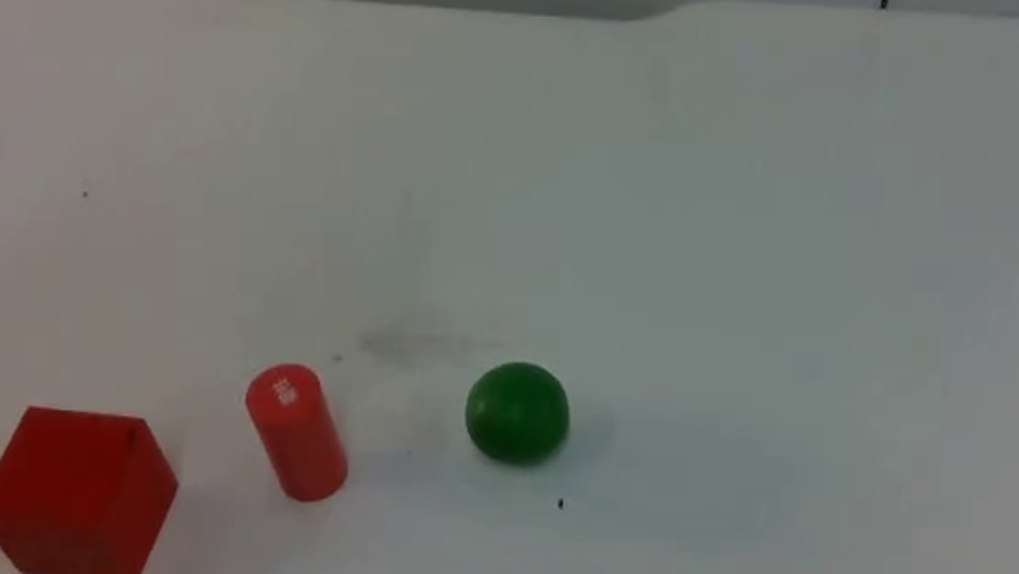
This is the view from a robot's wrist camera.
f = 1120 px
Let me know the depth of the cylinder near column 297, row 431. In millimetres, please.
441

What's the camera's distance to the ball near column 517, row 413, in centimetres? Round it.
47

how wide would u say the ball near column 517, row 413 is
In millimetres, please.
44

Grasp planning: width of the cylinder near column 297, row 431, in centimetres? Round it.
3

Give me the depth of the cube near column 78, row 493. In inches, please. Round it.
17

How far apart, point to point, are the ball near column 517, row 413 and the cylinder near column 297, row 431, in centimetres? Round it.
9

